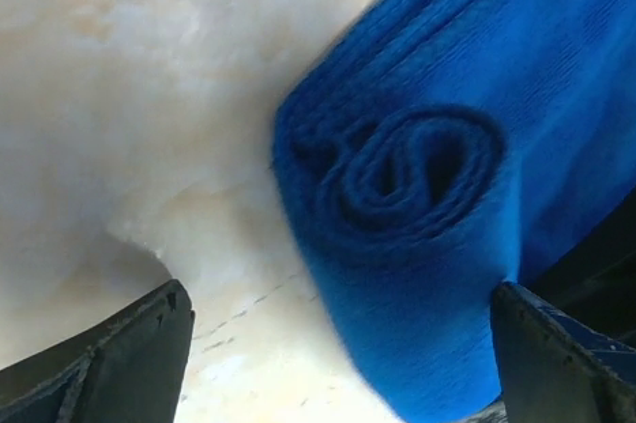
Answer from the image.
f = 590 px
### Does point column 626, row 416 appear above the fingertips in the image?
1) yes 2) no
2

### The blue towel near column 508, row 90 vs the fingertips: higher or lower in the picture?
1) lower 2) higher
2

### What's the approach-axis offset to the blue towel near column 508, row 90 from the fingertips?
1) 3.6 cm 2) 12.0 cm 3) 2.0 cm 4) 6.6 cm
4

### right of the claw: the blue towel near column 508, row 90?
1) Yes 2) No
1

